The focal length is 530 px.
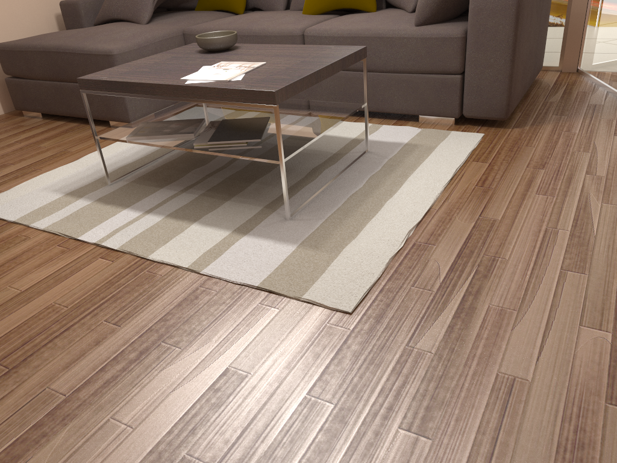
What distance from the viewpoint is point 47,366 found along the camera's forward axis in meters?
1.60

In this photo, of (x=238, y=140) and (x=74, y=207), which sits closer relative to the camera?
(x=238, y=140)

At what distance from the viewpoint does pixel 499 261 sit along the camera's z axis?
189 centimetres

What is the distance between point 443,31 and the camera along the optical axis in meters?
2.96

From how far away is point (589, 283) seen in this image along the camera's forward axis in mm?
1742

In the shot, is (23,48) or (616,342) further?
(23,48)

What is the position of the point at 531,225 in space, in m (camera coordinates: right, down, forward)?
(0.87, -0.02, 2.10)

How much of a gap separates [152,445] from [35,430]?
33 cm

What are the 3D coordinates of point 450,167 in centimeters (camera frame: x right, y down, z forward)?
(70, -31, 262)

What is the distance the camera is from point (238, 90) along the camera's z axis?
2.09 metres

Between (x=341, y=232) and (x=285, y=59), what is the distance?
3.01 feet

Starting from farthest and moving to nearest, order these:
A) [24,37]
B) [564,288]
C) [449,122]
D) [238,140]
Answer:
1. [24,37]
2. [449,122]
3. [238,140]
4. [564,288]

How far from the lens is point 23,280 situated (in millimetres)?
2037

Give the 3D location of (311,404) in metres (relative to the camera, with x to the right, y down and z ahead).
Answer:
(0.01, 0.45, 1.38)

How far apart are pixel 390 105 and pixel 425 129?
29cm

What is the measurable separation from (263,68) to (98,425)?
5.30 ft

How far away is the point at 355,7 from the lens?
12.1 feet

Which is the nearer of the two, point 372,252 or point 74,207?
point 372,252

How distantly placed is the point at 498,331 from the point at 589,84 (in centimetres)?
289

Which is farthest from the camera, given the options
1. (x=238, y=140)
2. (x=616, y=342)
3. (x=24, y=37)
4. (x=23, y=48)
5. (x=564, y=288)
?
(x=24, y=37)

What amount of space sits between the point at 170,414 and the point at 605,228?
1.69m

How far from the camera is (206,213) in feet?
7.85

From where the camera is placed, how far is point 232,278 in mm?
1917
